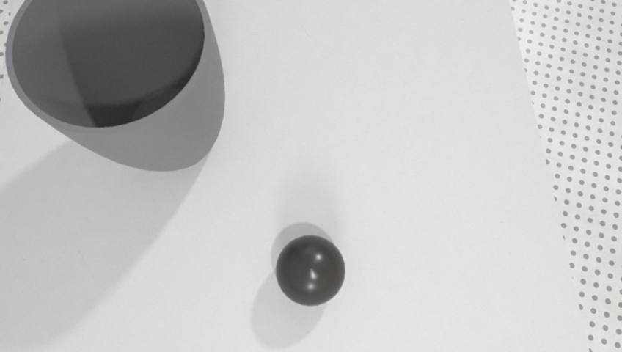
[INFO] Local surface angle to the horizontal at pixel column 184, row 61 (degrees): 76 degrees
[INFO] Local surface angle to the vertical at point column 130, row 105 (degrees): 18 degrees
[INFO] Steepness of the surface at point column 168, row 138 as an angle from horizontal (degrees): 88 degrees
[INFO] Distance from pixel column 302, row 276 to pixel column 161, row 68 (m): 0.17 metres
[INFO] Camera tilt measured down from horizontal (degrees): 74 degrees
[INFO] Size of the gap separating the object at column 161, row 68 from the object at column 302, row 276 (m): 0.08 metres
